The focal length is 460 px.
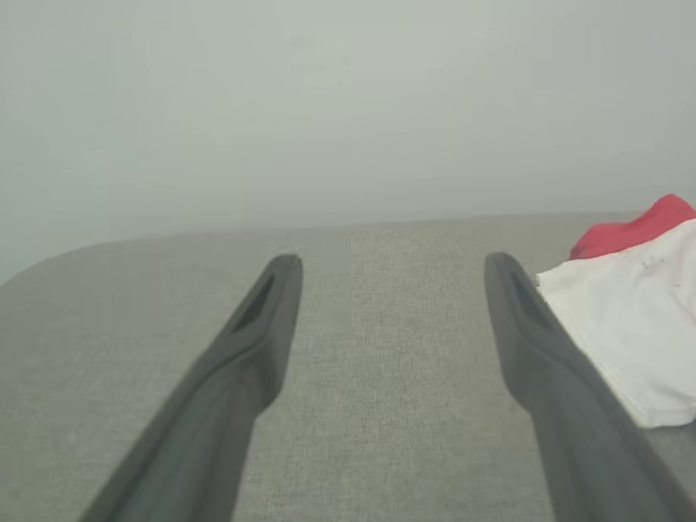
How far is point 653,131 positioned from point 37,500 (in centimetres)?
68.7

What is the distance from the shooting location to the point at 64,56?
0.571 meters

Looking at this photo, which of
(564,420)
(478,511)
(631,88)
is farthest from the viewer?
(631,88)

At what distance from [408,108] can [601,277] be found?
0.349 m

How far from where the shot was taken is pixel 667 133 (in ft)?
1.785

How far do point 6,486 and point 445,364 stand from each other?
23.9 centimetres

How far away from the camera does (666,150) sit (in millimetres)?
556

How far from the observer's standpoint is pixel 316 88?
560 mm

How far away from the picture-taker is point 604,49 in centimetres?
50.1

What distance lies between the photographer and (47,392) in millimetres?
312

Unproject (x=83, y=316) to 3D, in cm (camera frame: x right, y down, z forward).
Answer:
(-20.2, 4.2, 38.1)

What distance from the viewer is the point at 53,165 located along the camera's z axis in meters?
0.648

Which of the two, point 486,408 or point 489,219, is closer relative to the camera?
point 486,408

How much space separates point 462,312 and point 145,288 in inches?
10.24

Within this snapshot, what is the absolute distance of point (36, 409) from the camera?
30.0 cm

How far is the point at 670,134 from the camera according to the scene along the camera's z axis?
545mm

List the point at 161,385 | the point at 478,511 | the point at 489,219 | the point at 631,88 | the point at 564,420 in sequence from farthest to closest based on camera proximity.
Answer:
the point at 631,88
the point at 489,219
the point at 161,385
the point at 478,511
the point at 564,420

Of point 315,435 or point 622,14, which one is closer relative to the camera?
point 315,435

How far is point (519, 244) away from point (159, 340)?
29.0 centimetres

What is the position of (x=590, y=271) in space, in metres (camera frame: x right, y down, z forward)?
(0.167, 0.008, 0.302)

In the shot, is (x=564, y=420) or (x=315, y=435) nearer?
(x=564, y=420)

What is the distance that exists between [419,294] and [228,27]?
0.401 m

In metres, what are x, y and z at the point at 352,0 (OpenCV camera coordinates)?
(0.004, -0.294, 0.505)
